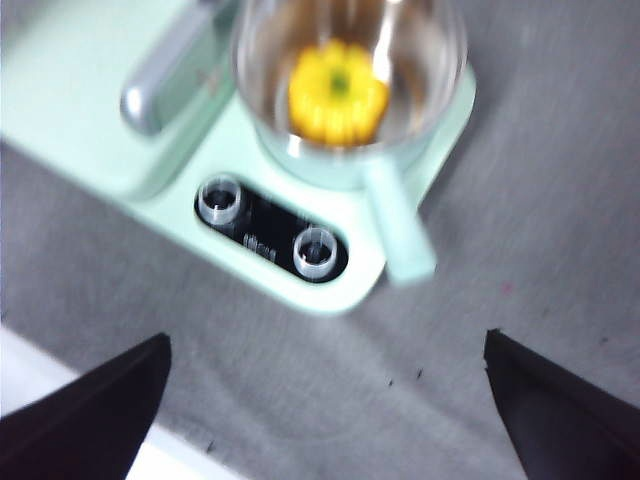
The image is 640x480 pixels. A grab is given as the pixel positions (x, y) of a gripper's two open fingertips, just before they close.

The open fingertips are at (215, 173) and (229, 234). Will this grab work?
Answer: Yes

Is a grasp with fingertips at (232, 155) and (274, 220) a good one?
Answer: No

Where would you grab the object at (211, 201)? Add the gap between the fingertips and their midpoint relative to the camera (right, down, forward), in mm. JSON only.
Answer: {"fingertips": [[206, 169], [242, 237]], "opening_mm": 66, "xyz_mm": [-83, -29, 362]}

